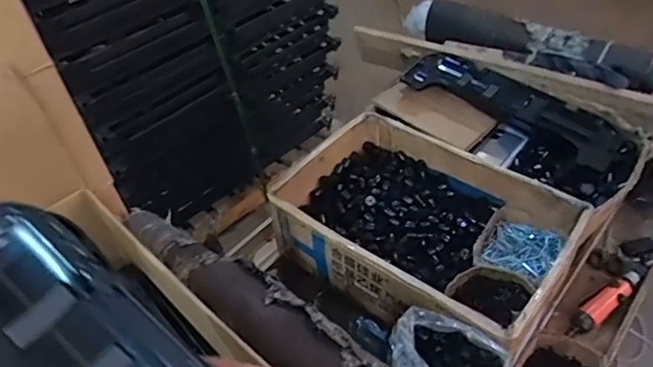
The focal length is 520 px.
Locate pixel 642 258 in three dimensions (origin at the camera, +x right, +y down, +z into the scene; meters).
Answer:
(0.690, 0.163, 1.125)

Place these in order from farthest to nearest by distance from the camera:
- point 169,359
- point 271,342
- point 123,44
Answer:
point 123,44, point 271,342, point 169,359

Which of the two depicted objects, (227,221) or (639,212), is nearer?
(639,212)

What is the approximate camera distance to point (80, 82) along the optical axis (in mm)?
1448

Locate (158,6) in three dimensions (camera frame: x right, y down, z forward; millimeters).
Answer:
(-488, -516, 1501)

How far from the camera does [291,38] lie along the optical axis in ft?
7.563

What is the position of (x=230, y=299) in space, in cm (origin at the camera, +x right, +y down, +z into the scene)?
(-15.6, 18.9, 83.7)

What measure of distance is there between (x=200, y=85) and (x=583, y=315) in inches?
51.62

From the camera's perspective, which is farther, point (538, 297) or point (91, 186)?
point (91, 186)

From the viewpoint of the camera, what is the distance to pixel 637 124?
1.172m

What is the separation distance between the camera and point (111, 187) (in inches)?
39.23

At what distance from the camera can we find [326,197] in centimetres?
115.3

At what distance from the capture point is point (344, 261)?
37.28 inches

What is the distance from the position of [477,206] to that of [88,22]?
3.695ft

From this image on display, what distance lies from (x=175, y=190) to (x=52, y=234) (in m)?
1.793

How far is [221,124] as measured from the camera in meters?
1.997

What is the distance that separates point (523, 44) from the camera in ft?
4.923

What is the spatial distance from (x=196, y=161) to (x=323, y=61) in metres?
0.706

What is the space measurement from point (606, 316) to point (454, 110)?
57.6 centimetres

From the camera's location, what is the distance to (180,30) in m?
1.564

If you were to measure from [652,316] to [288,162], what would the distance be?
1.454 m

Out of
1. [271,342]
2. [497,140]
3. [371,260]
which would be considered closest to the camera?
[271,342]

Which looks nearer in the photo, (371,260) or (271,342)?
(271,342)
